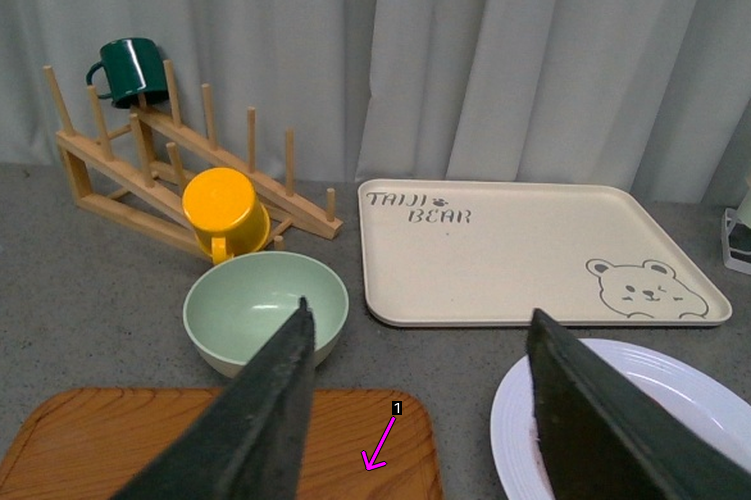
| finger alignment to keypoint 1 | Left: 0.9 cm, down: 26.1 cm |
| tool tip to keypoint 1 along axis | 15.1 cm |
